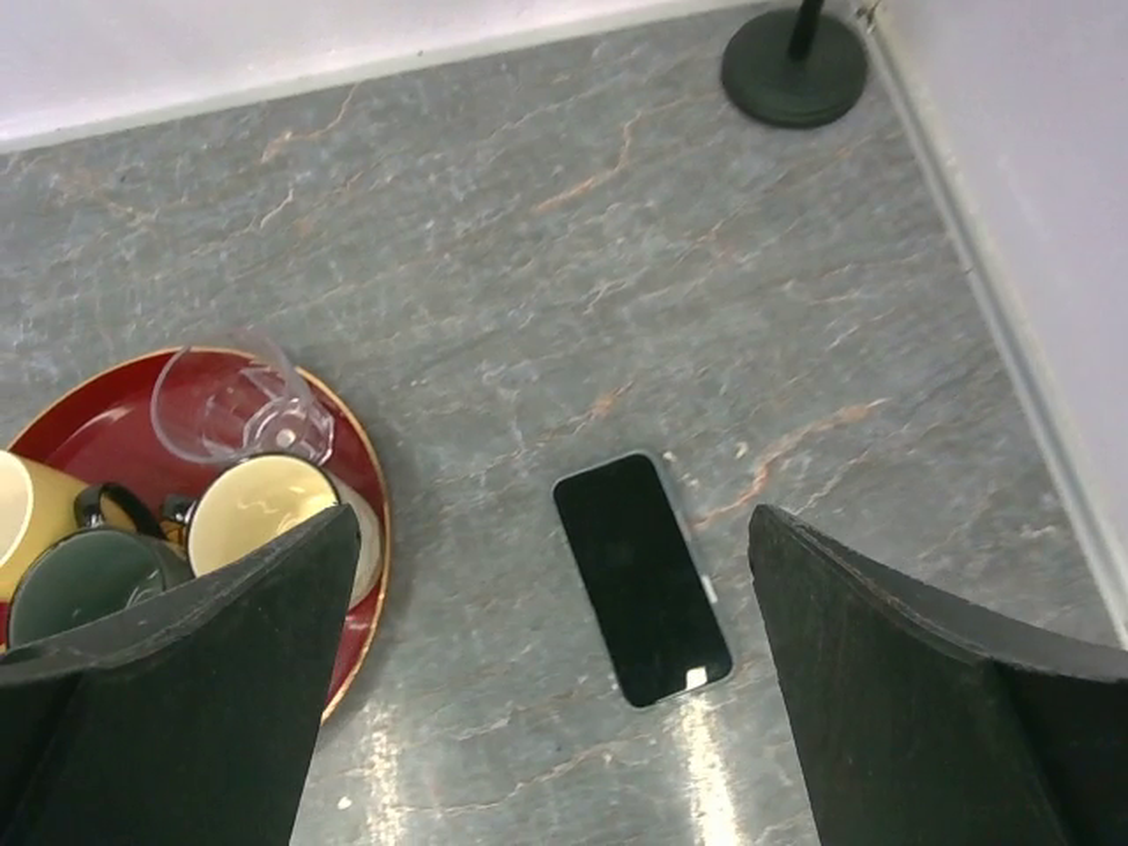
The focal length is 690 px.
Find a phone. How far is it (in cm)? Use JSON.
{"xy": [656, 617], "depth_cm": 41.5}
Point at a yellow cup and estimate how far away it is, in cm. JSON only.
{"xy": [37, 494], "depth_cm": 37.4}
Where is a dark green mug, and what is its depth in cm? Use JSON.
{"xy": [99, 571], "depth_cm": 40.3}
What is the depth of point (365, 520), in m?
0.417
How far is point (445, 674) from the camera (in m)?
0.423
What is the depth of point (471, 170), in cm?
54.7
